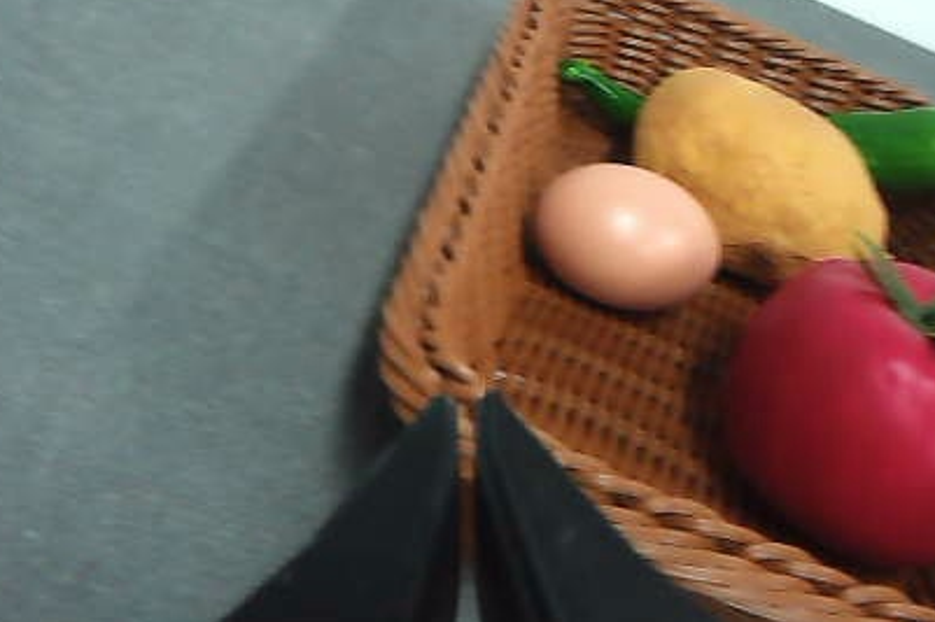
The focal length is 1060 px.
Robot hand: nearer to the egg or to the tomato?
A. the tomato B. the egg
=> A. the tomato
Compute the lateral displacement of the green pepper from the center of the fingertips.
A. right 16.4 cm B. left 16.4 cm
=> A. right 16.4 cm
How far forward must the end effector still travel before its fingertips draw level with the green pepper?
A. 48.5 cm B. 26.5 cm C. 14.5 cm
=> B. 26.5 cm
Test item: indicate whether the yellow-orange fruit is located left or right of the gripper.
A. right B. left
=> A. right
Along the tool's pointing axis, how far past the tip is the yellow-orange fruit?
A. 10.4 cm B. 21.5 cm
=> B. 21.5 cm
